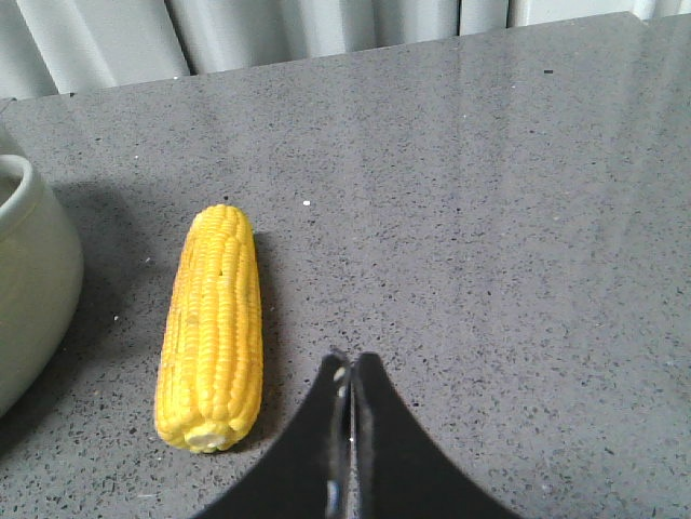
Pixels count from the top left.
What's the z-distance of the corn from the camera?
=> approximately 24.7 centimetres
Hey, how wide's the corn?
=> approximately 5.0 centimetres
